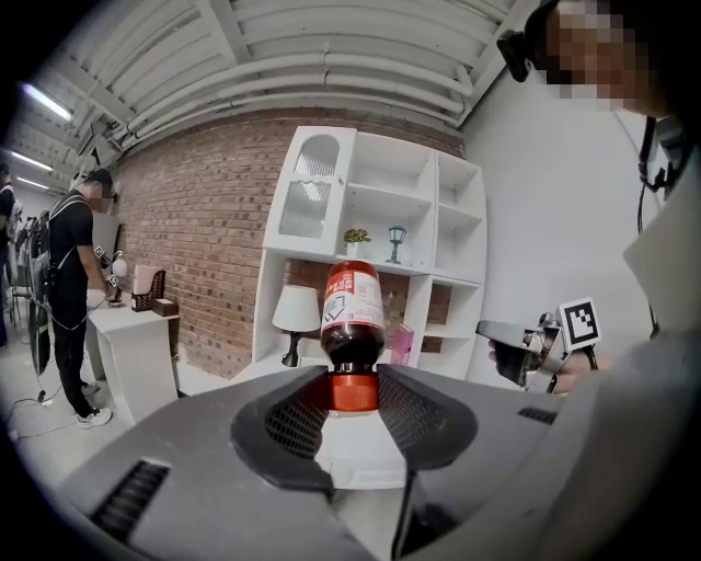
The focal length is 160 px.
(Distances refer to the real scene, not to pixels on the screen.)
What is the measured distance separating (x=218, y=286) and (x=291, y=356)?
71.8 cm

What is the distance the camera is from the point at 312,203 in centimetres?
63.9

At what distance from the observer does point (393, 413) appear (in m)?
0.085

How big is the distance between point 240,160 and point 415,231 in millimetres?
1341

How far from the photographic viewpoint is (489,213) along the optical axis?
0.821 meters

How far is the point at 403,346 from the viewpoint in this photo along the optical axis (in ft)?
2.386

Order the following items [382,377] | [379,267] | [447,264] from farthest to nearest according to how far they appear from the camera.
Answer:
[447,264] > [379,267] > [382,377]

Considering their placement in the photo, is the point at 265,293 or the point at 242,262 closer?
the point at 265,293

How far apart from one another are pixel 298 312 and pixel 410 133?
1501 mm

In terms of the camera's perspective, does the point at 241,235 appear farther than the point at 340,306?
Yes

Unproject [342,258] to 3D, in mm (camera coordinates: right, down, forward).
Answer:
(-39, -89, 651)

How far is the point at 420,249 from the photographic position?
2.504ft

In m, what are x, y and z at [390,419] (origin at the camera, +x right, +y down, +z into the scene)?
(0.025, 0.091, 0.088)

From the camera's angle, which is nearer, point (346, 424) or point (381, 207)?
point (346, 424)

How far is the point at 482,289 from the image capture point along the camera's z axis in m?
0.663

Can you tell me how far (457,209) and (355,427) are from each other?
95.0cm

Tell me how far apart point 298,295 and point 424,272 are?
0.531 metres

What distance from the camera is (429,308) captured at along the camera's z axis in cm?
89.7

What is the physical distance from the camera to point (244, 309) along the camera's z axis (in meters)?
0.932

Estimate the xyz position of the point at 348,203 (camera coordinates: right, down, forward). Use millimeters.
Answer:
(-17, -401, 810)

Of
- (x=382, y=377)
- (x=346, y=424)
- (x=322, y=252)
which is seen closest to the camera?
(x=382, y=377)

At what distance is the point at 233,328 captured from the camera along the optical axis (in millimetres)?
925

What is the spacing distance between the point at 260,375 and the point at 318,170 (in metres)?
0.894
